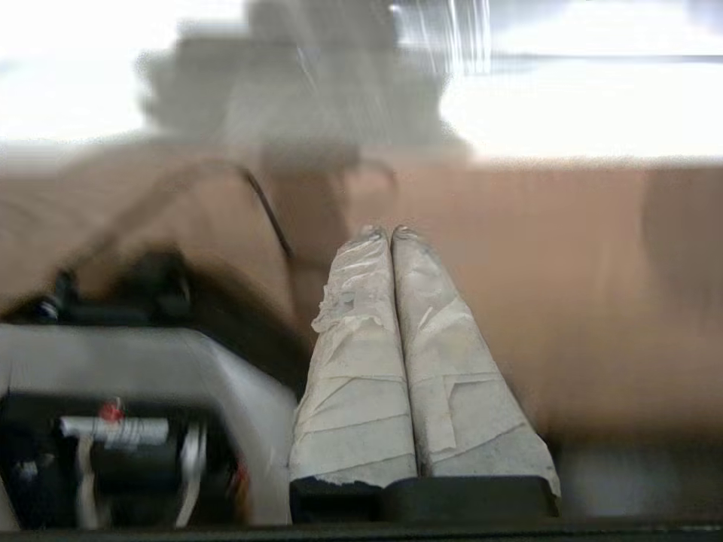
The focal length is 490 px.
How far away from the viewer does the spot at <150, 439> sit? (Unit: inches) approx. 24 inches
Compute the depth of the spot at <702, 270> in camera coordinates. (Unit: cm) approx. 84 centimetres
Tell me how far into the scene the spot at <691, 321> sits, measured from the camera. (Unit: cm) approx. 89 centimetres
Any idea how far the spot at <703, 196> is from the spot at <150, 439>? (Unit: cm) approx. 89 centimetres
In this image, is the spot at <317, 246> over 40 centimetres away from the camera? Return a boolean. true
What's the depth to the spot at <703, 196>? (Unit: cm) approx. 77 centimetres
